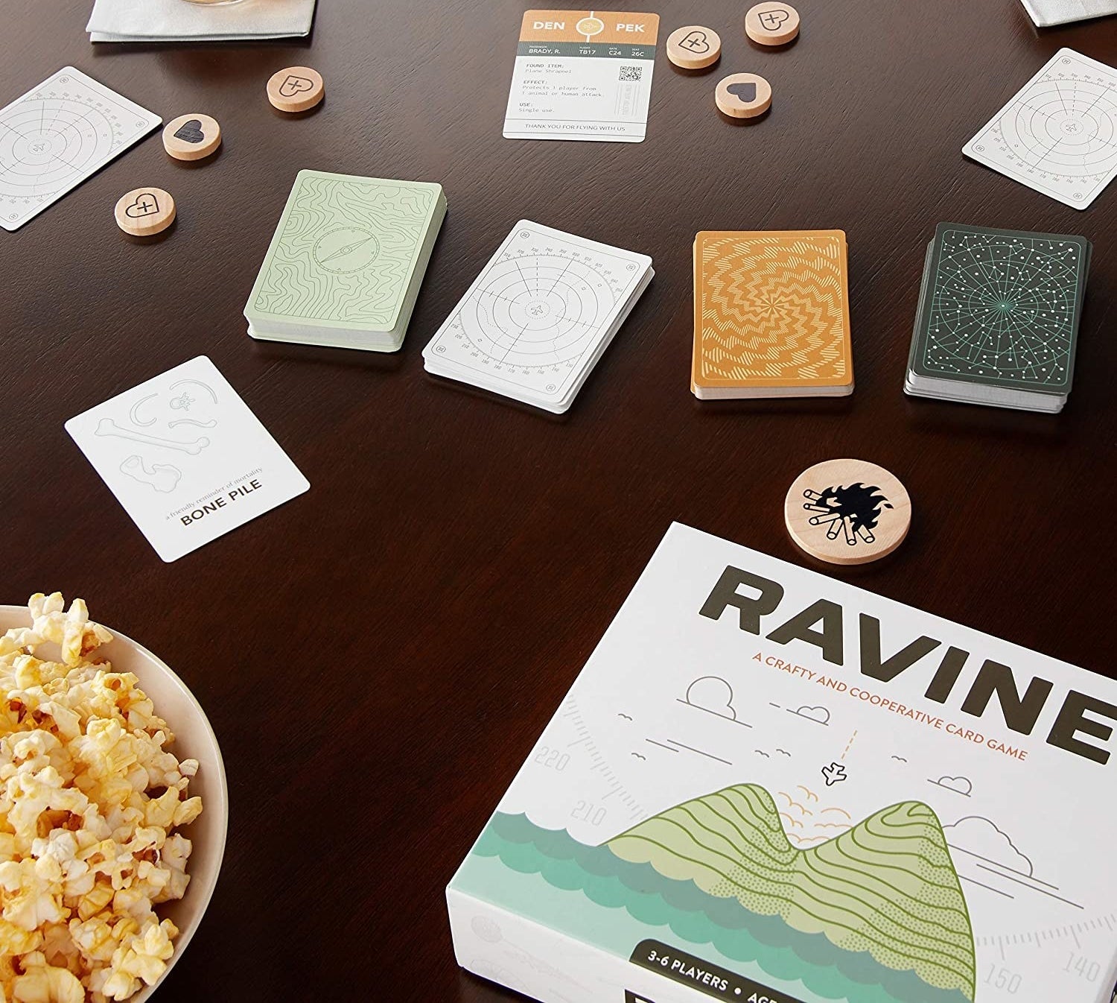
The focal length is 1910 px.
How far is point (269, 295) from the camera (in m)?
0.79
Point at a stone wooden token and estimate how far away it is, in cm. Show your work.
Location: (847, 511)
Opposite edges: (783, 508), (911, 516)
Apparent size = √((911 − 783)² + (516 − 508)²) = 128 px
Actual size ≈ 4.8 cm
Depth = focal length × actual size ÷ apparent size = 1910 × 4.8 ÷ 128 = 71.6 cm
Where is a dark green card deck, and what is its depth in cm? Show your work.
Location: (998, 317)
Opposite edges: (958, 399), (1039, 234)
Apparent size = √((1039 − 958)² + (399 − 234)²) = 184 px
Actual size ≈ 7.2 cm
Depth = focal length × actual size ÷ apparent size = 1910 × 7.2 ÷ 184 = 74.7 cm
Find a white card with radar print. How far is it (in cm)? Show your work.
Location: (538, 311)
Opposite edges: (439, 364), (645, 255)
Apparent size = √((645 − 439)² + (364 − 255)²) = 233 px
Actual size ≈ 9.5 cm
Depth = focal length × actual size ÷ apparent size = 1910 × 9.5 ÷ 233 = 77.9 cm
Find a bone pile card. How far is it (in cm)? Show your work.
Location: (187, 456)
Opposite edges: (71, 418), (290, 498)
Apparent size = √((290 − 71)² + (498 − 418)²) = 233 px
Actual size ≈ 9.3 cm
Depth = focal length × actual size ÷ apparent size = 1910 × 9.3 ÷ 233 = 76.2 cm
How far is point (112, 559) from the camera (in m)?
0.74
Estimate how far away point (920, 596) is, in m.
0.70
